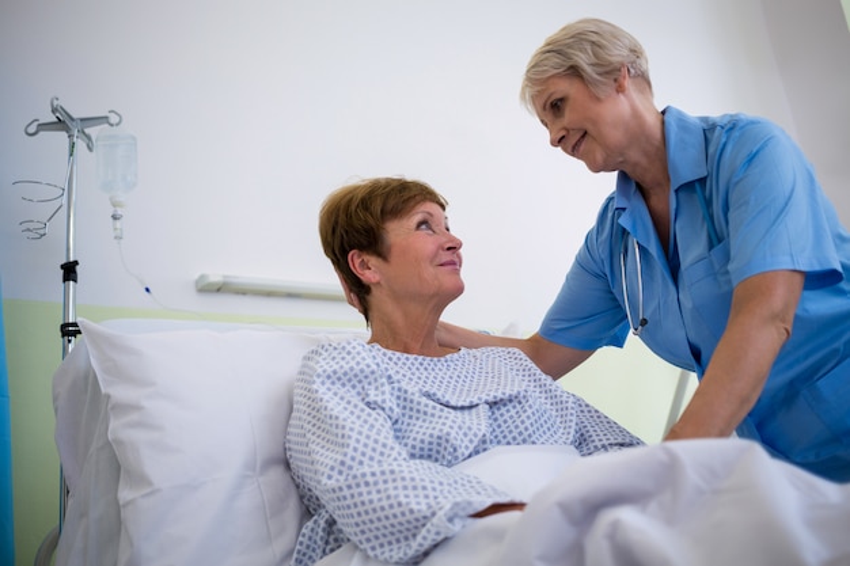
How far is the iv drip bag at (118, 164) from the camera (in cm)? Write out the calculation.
Opposite edges: (116, 128), (116, 199)
Actual size: about 19.0 cm
Size in pixels = 199 - 128 = 71 px
Focal length: about 830 px
Depth = focal length * actual size / size in pixels = 830 * 19.0 / 71 = 222.1 cm
